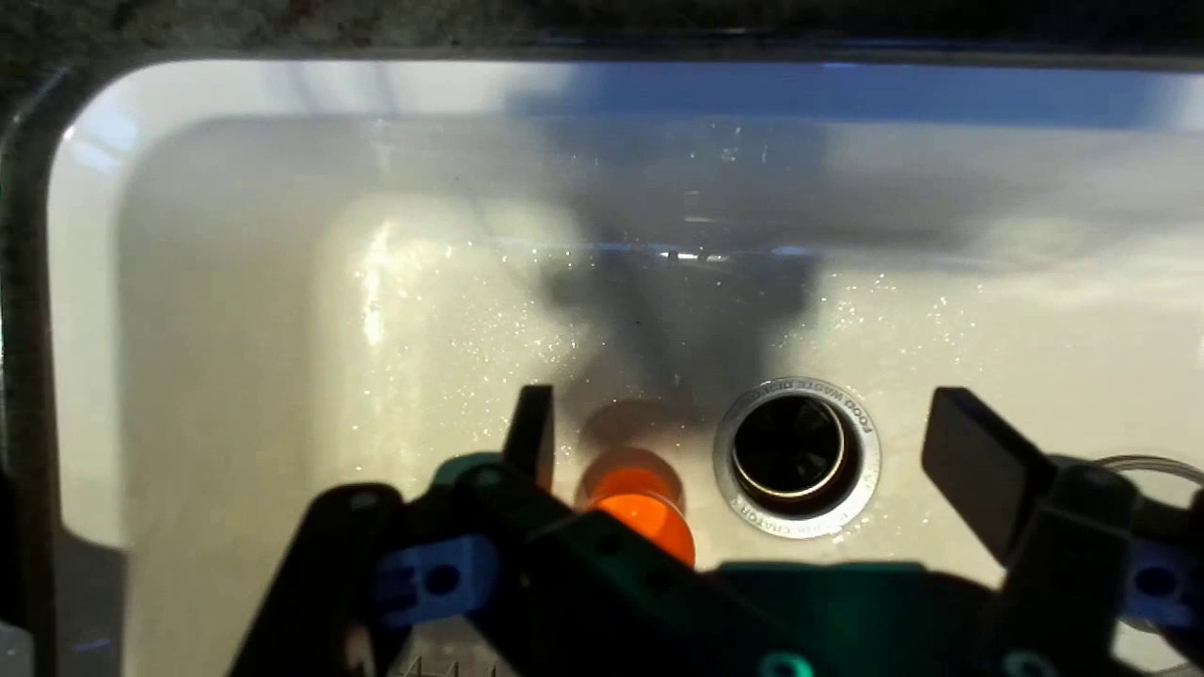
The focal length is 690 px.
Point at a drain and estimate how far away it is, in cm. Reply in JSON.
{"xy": [796, 440], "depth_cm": 48.7}
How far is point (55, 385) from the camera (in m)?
0.30
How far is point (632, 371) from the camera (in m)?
0.48
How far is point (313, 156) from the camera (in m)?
0.36
